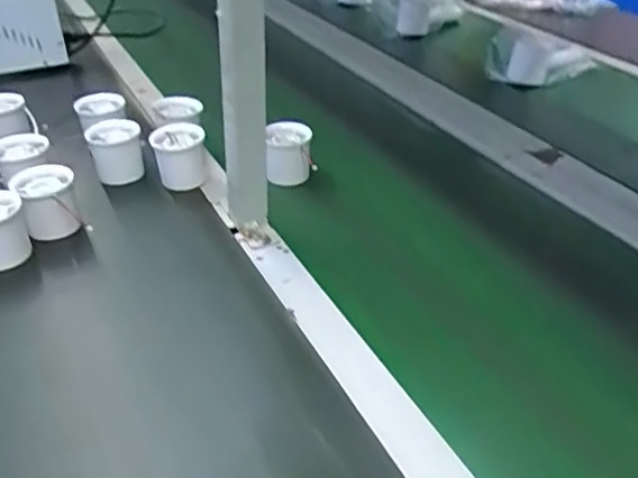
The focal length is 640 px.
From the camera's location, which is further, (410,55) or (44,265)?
(410,55)

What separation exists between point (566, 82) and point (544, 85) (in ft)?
0.133

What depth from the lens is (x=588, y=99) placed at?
40.38 inches

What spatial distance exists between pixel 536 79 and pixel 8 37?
789mm

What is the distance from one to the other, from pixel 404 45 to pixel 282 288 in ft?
2.728

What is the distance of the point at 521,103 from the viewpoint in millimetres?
1044

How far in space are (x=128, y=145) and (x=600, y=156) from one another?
744 millimetres

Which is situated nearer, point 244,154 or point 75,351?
point 75,351

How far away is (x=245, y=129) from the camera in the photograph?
0.598m

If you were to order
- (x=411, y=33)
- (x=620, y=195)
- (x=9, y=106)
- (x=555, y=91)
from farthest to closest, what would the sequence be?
1. (x=411, y=33)
2. (x=555, y=91)
3. (x=9, y=106)
4. (x=620, y=195)

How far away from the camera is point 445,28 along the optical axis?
1.302 meters

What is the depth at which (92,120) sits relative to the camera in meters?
0.738

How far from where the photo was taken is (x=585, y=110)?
102.6cm

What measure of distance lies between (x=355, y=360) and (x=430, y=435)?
8.1 centimetres

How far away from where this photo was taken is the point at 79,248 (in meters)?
0.589

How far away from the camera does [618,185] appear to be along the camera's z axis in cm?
71.3

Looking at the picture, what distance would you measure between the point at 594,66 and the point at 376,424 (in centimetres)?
81.6

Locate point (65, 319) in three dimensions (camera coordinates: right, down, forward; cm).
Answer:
(-20.7, 6.6, 52.4)

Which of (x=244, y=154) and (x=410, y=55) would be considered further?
(x=410, y=55)

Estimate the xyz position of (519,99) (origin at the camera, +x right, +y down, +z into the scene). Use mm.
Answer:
(326, -227, 1042)

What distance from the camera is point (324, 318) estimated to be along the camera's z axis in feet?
1.721

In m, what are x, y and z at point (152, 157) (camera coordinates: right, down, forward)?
(-0.184, -0.090, 0.710)

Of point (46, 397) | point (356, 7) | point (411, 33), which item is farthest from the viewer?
point (356, 7)
